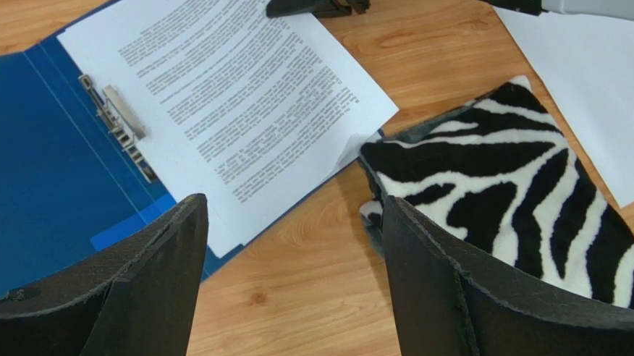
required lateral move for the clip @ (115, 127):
left
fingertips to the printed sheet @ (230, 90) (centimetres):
38.4
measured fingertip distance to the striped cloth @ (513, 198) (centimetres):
38.5
